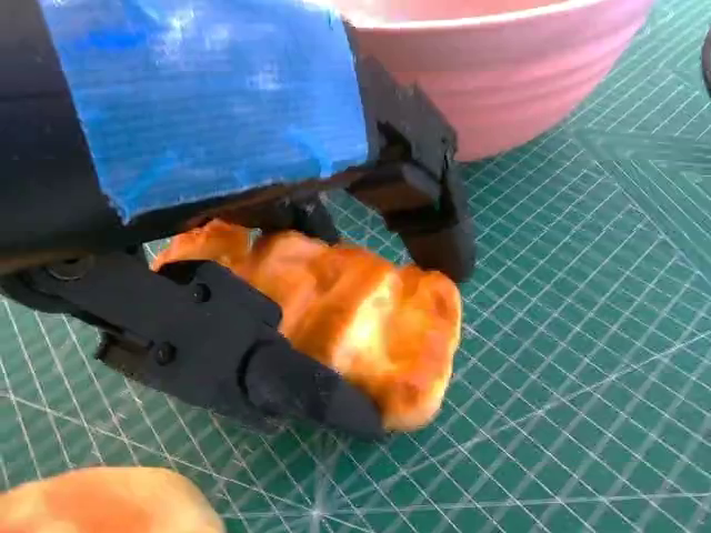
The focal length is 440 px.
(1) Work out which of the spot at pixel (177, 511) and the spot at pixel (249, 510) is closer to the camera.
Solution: The spot at pixel (177, 511) is closer to the camera.
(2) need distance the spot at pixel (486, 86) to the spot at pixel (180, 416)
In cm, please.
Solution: roughly 16.5 cm
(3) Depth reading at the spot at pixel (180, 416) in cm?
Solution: 16.2 cm, roughly.
